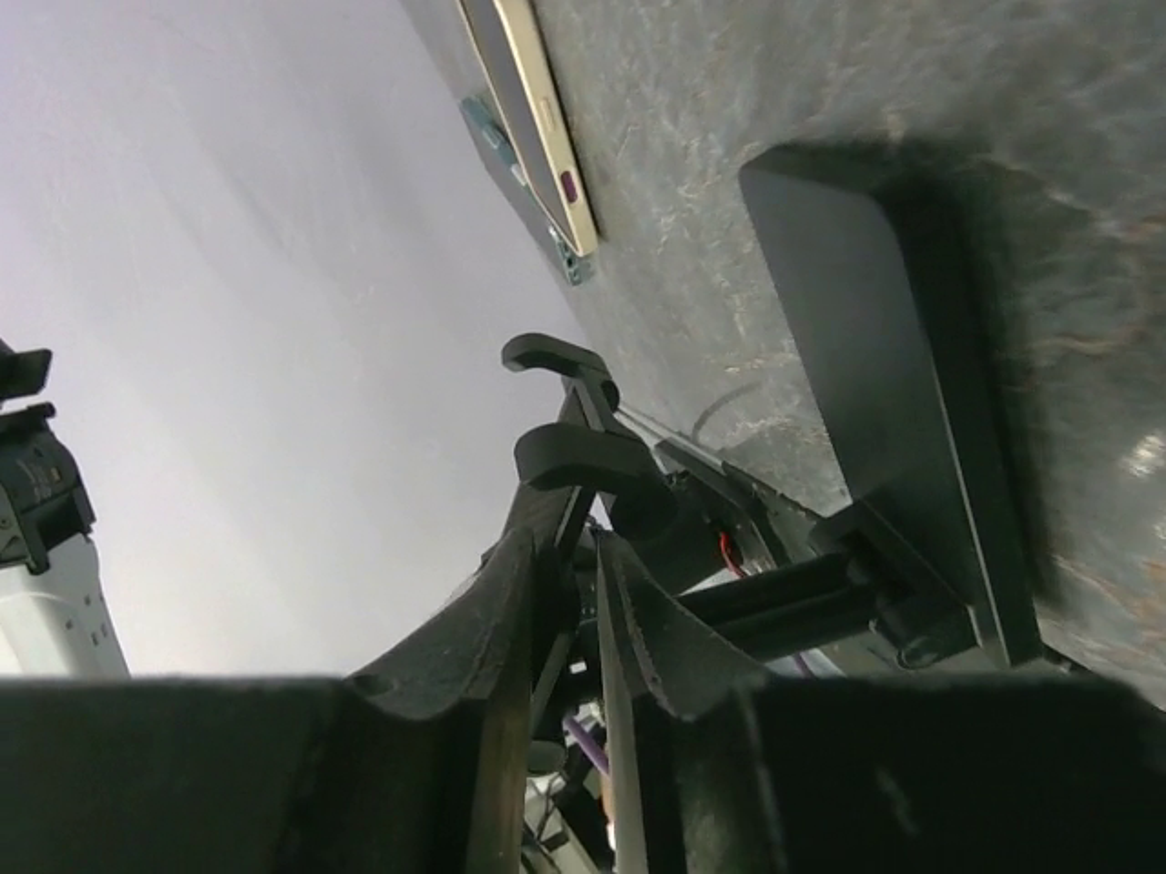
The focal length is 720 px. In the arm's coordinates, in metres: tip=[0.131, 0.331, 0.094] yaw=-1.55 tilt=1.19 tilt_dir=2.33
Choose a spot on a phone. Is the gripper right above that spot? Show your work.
Phone: pixel (503, 28)
Where the gripper would land: (649, 494)
Gap right in the picture ≈ -0.175 m
Gap up in the picture ≈ -0.119 m (measured parallel to the ground, though from here the point appears above the landing spot)
Picture right, in the arm's axes = (cos(yaw), sin(yaw)) = (cos(-1.55), sin(-1.55)) = (0.021, -1.000)
Picture up, in the arm's axes = (-sin(yaw), cos(yaw)) = (1.000, 0.021)
Move = gap right * picture right + gap up * picture up = -0.175 * (0.021, -1.000) + (-0.119) * (1.000, 0.021) = (-0.123, 0.173) m
Target = tip + move = (0.131, 0.331) + (-0.123, 0.173) = (0.008, 0.504) m
Length of the move = sqrt((-0.123)^2 + 0.173^2) = 0.212 m
Lined up (within 0.02 m)? 0.212 >= 0.02, so no
